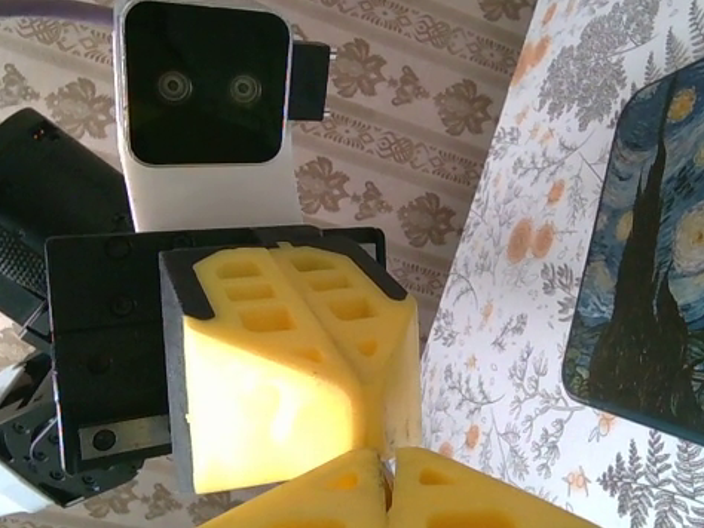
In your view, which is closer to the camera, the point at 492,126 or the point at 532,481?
the point at 532,481

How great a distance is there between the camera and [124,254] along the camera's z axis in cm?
15.4

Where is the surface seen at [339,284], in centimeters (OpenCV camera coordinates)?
(-0.3, 0.5, 13.5)

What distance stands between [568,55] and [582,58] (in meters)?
0.033

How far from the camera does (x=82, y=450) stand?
0.159 m

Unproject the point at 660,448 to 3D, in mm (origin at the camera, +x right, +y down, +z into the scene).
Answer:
(144, 87, 264)

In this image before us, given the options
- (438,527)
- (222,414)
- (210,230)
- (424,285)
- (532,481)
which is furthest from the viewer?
(424,285)

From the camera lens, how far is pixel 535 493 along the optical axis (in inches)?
13.90

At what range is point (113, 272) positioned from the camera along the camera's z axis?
15.4 centimetres

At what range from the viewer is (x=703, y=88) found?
7.47 inches

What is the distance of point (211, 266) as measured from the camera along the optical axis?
13.4cm

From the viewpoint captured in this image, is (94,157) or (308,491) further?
(94,157)

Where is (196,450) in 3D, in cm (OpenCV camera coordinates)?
(-2.9, 3.5, 11.1)

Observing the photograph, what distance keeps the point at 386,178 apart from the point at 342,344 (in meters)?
0.596

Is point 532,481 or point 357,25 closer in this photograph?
point 532,481

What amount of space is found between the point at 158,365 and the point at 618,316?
15.5 centimetres

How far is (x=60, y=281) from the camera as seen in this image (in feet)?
0.489

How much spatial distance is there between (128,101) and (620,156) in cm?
18.4

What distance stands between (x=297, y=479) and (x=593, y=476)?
0.905 ft

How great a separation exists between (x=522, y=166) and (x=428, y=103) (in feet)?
0.684

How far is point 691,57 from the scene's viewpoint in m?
0.320

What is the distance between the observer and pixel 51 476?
25.5cm

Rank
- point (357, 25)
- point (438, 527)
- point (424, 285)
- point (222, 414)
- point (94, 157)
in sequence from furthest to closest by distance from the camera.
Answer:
point (424, 285) > point (357, 25) > point (94, 157) > point (222, 414) > point (438, 527)
